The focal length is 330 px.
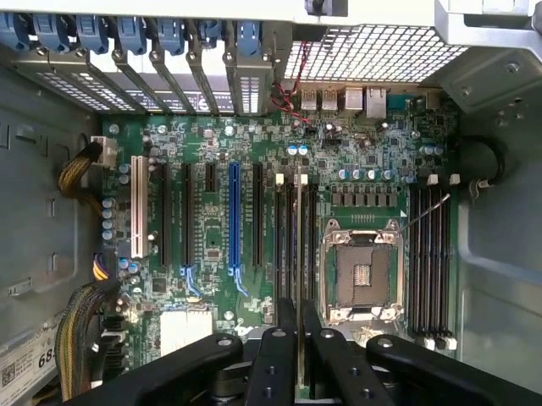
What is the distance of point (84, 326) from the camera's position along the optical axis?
21.3 cm

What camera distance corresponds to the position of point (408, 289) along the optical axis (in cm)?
30.8

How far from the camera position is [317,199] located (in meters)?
0.301

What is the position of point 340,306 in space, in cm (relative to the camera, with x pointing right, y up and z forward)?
(6.4, -9.0, 30.1)

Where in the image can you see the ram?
(299, 246)

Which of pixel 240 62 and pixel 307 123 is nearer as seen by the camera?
pixel 240 62

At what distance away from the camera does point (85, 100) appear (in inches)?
9.71

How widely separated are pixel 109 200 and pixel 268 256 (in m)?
0.145

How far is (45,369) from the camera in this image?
0.225 m

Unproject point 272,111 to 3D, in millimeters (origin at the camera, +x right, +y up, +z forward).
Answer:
(2, 85, 296)

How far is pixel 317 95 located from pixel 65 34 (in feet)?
0.613

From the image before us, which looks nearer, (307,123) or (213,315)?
(307,123)

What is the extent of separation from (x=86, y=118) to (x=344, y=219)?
23.7 cm

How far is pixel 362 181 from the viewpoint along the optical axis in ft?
0.993

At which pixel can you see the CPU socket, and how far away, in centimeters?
(362, 271), 30.3 centimeters

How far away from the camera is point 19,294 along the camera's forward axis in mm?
198

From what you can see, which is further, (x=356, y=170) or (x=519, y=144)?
(x=356, y=170)

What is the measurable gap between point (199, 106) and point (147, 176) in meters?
0.076

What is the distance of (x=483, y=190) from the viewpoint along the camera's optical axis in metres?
0.281
